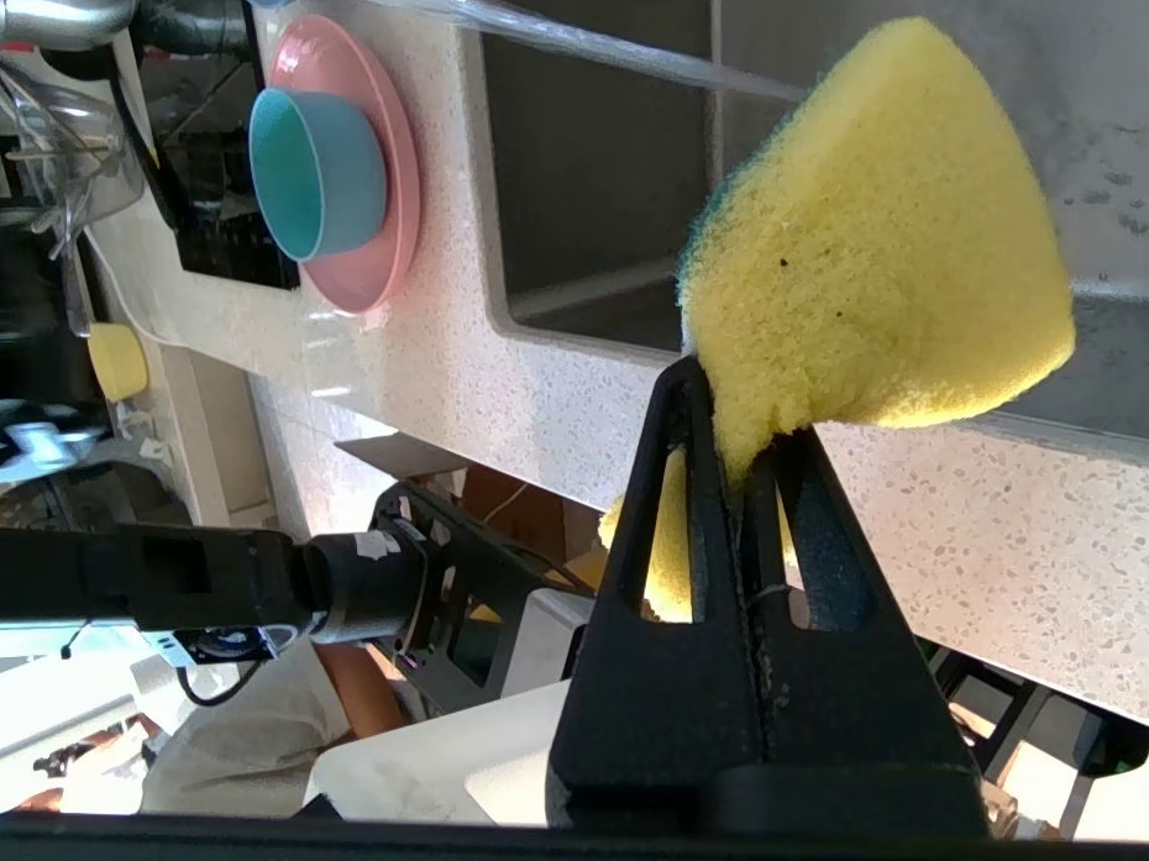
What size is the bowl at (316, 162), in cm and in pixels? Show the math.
Real span ~ 10.2 cm
Opposite edges: (302, 91), (334, 254)
Span in pixels = sqrt((334 - 302)**2 + (254 - 91)**2) = 166 px
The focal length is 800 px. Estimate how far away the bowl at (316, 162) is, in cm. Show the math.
Distance from the camera = focal length * real span / span in pixels = 800 * 10.2 / 166 = 49.2 cm
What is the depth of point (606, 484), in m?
0.465
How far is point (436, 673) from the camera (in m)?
0.658
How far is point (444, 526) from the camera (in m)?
0.668
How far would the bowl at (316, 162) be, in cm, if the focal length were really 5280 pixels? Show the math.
Distance from the camera = focal length * real span / span in pixels = 5280 * 10.2 / 166 = 324.4 cm
